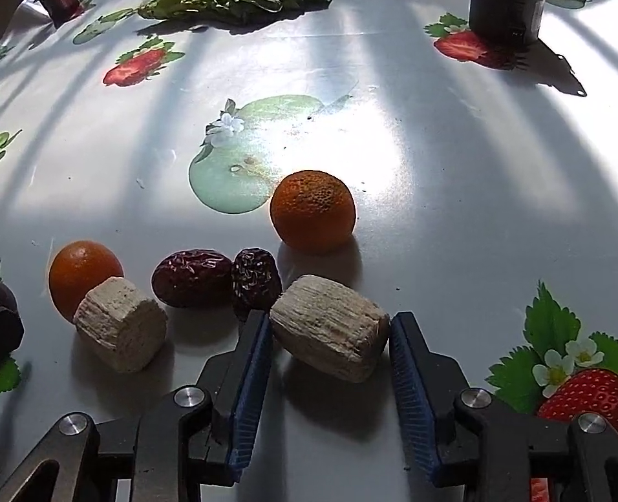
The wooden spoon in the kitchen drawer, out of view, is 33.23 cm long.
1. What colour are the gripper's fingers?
Black
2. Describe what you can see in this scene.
A black two-fingered gripper is holding a pale, rough, roughly cylindrical piece above a light tablecloth printed with strawberries and leaves. Nearby are two round orange fruits, two dark red wrinkled dried fruits and another pale chunk. Sunlight and shadows fall across the cloth, and something green and leafy lies at the far side.
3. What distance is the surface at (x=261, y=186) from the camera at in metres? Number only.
0.179
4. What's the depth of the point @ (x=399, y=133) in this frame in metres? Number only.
0.189
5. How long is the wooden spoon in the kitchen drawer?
The wooden spoon is 33.23 cm long.
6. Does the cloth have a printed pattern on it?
Yes, it does.
